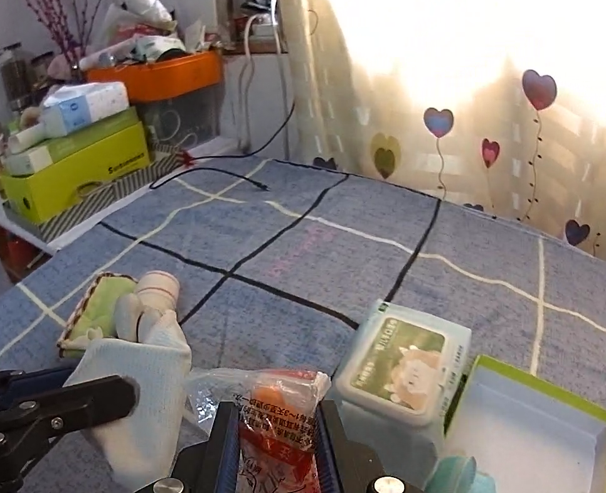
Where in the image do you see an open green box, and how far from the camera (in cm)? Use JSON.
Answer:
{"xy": [537, 438], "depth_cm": 25.0}

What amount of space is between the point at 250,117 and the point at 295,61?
270 mm

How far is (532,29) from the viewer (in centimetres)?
45.2

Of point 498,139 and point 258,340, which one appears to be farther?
point 498,139

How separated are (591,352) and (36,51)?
56.94 inches

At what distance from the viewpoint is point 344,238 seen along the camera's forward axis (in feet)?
1.602

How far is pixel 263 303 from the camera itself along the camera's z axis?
1.272ft

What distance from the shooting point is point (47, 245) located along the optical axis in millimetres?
523

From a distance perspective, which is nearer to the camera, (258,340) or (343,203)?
(258,340)

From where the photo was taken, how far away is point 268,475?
107 millimetres

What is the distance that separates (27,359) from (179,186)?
38.3cm

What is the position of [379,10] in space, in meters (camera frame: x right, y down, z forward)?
(0.127, -0.385, 0.534)

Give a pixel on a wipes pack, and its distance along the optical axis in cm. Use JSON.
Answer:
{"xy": [399, 364], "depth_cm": 23.9}

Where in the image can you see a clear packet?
(280, 426)

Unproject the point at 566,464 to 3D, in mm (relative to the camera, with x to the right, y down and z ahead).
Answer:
(225, 164, 226)

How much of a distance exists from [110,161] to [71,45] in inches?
18.32

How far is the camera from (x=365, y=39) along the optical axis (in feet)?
1.852

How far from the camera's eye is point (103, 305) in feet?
1.139

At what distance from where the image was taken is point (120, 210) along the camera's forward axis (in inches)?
22.13

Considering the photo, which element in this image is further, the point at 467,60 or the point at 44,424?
the point at 467,60
